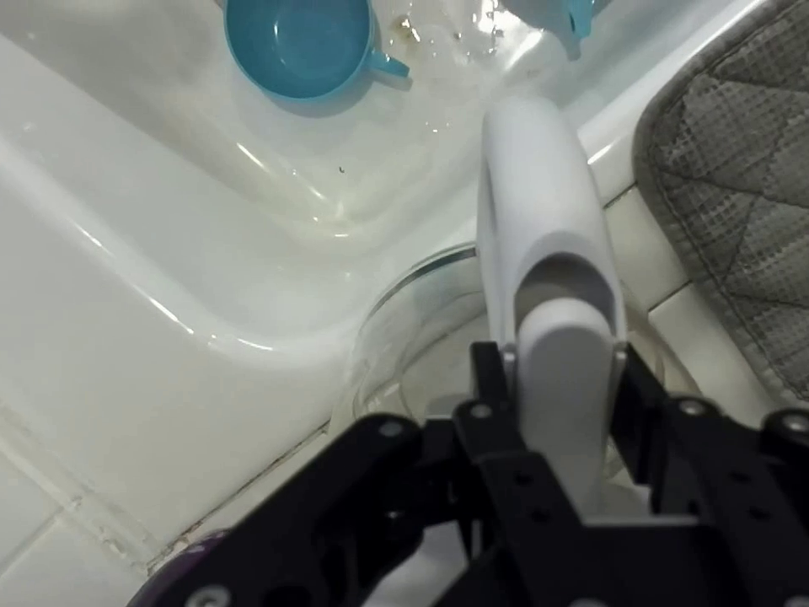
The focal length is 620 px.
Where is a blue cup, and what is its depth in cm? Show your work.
Position in the image: (300, 45)
Endpoints: (230, 51), (377, 51)
Size in pixels = 377 - 230 = 147 px
Real size ≈ 9.8 cm
Depth = focal length * real size / size in pixels = 620 * 9.8 / 147 = 41.3 cm
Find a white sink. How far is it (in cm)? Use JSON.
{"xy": [178, 245], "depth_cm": 35.0}
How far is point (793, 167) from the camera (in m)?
0.275
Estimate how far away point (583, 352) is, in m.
0.146
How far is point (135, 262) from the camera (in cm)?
31.9
